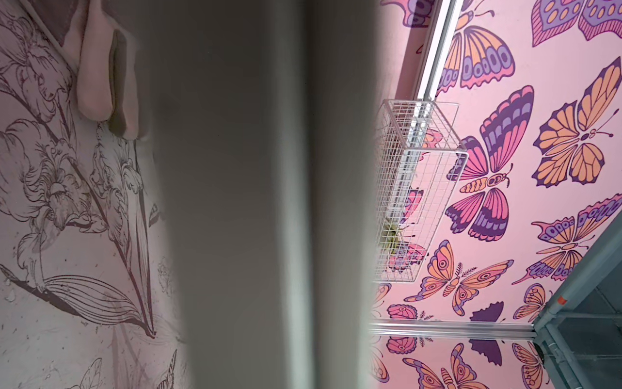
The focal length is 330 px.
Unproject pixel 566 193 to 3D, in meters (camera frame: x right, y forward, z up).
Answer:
(0.544, 0.705, 0.001)

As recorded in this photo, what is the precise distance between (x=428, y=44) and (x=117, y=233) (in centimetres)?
48.2

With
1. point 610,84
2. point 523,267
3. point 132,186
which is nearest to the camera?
point 132,186

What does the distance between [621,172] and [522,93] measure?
0.313 meters

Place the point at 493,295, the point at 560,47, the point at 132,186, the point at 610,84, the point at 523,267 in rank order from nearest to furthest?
the point at 132,186 → the point at 560,47 → the point at 610,84 → the point at 523,267 → the point at 493,295

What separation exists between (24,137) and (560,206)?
899 millimetres

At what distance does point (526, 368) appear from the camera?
915 millimetres

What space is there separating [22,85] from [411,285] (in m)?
0.839

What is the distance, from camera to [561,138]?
63.1cm

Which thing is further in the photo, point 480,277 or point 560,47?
point 480,277

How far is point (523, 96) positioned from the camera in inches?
22.88

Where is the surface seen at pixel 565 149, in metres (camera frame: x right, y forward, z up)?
(0.493, 0.646, 0.081)

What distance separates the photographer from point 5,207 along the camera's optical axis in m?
0.200

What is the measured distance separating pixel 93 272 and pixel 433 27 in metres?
0.517

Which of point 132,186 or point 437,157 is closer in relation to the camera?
point 132,186

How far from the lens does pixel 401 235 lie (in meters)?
0.757

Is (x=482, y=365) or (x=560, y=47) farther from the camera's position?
(x=482, y=365)

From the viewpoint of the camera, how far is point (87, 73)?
0.262 meters

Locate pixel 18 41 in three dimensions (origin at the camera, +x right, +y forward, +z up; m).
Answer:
(-0.188, 0.210, 0.092)

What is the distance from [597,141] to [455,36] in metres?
0.373

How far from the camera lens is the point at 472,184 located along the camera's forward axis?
0.682 m

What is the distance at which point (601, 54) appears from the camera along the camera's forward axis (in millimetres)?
548

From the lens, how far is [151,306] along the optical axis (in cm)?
41.3
